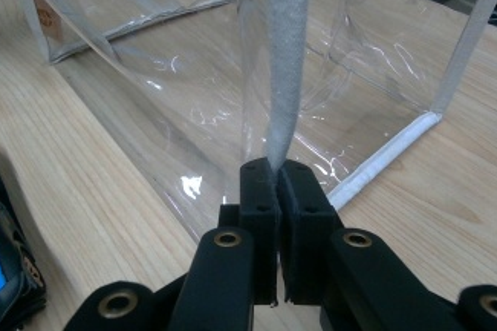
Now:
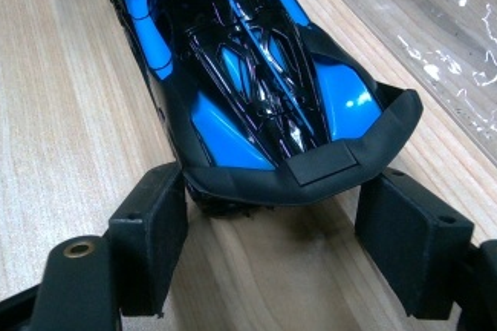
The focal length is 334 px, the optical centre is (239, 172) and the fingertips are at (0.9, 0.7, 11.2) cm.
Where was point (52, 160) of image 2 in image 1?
out of view
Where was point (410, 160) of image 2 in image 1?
[122, 246]
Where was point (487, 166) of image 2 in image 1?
[178, 237]
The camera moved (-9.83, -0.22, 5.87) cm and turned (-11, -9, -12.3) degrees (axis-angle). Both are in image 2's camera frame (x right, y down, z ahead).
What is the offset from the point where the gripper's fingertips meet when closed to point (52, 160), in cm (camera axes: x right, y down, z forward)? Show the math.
Same point in image 1: out of view, so can't triangulate
Depth: about 11.8 cm
Right of the camera = (x - centre x) * depth / focal length = (52 - 239) * 11.8 / 334 = -6.6 cm
Down from the camera = (y - centre y) * depth / focal length = (160 - 172) * 11.8 / 334 = -0.4 cm
From the fingertips = (right, down, depth) - fingertips = (-6.6, -0.4, 11.8) - (0.9, 0.7, 11.2) = (-7.5, -1.1, 0.6) cm
If I closed now, would that point be between the fingertips? no
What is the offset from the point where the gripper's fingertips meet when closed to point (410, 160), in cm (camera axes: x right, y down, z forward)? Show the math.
Same point in image 1: (122, 246)
Lens distortion: small
With the camera's turn undone = (122, 246) rotated by (11, 9, 12.3) degrees = (174, 160)
Disparity in x = 174 - 410 = -236 px
Pixels from centre = 174 - 239 = -65 px
Depth = (focal length * move right - pixels from centre * move ahead) / disparity = (334 * (-9.83) - (-65) * 5.87) / (-236) = (-3283.22 - (-381.55)) / (-236) = -2901.67 / (-236) = 12.3 cm
Right of the camera = (x - centre x) * depth / focal length = (410 - 239) * 12.3 / 334 = 6.3 cm
Down from the camera = (y - centre y) * depth / focal length = (160 - 172) * 12.3 / 334 = -0.4 cm
From the fingertips = (right, down, depth) - fingertips = (6.3, -0.4, 12.3) - (0.9, 0.7, 11.2) = (5.4, -1.1, 1.1) cm
If I closed now, would that point be between the fingertips? no
